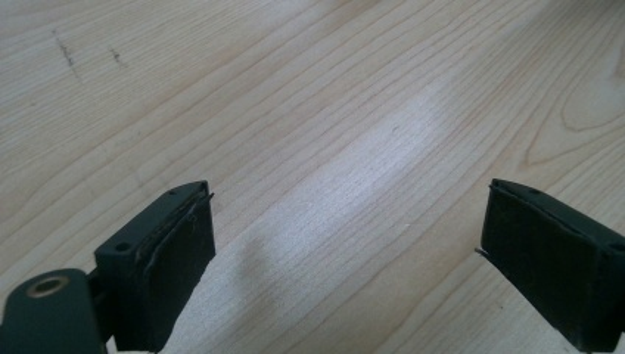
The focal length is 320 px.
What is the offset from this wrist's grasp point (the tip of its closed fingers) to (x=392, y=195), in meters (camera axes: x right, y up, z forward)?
(0.024, 0.000, 0.022)

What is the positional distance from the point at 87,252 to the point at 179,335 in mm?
52

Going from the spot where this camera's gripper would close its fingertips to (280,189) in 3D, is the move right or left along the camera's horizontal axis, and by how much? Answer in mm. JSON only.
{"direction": "left", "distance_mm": 23}

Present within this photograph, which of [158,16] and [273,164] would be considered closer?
[273,164]

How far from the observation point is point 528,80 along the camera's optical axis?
15.3 centimetres

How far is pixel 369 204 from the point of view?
0.440 feet

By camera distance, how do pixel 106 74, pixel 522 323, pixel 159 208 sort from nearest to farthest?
pixel 159 208 → pixel 522 323 → pixel 106 74

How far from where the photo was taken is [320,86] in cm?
15.5

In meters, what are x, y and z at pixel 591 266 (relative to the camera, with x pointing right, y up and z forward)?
(0.054, -0.017, 0.061)

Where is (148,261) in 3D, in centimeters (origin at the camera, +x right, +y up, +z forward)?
(-3.4, -1.7, 6.5)

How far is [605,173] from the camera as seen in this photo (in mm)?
136

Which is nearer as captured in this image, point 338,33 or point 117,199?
point 117,199

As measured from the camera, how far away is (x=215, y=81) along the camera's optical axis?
15.8 cm

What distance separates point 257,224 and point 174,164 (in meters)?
0.048

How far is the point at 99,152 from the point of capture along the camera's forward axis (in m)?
0.146

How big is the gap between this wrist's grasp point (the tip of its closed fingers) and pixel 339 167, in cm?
2.9

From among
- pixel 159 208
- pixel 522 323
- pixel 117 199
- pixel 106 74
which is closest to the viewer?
pixel 159 208

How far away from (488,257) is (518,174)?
0.200 ft

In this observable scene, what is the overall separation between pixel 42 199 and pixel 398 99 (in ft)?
0.545

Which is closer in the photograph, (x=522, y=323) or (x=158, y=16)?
(x=522, y=323)

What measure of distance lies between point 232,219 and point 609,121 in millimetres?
174

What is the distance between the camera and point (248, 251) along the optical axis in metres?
0.129

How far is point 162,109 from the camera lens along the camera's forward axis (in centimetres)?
15.3

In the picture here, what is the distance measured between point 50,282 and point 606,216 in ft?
0.601

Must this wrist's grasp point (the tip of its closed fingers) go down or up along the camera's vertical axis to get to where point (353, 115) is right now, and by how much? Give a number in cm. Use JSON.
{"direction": "up", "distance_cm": 3.6}

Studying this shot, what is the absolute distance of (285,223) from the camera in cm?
13.2

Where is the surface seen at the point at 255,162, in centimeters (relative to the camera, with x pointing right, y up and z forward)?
(-2.5, 0.6, 14.2)
